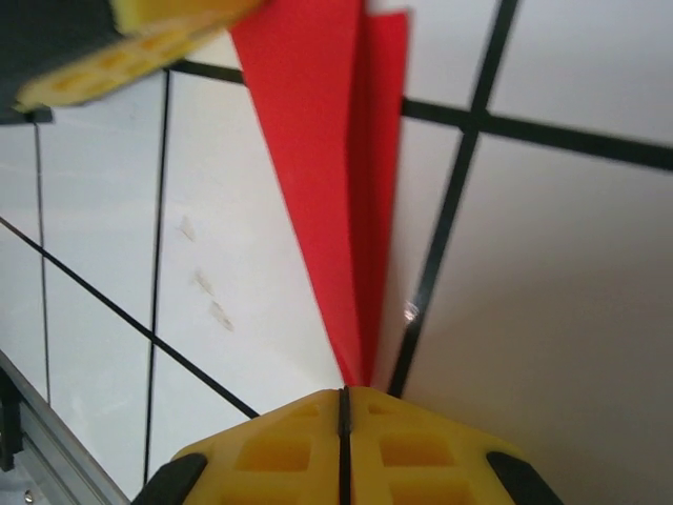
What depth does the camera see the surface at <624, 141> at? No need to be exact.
0.07 m.

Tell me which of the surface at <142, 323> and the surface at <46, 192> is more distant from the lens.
The surface at <46, 192>.

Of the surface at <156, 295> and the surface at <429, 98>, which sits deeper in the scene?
The surface at <156, 295>.

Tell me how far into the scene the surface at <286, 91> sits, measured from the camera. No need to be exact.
0.10 m.

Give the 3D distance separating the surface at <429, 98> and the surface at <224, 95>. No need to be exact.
0.06 m.

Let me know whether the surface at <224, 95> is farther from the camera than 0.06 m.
Yep.

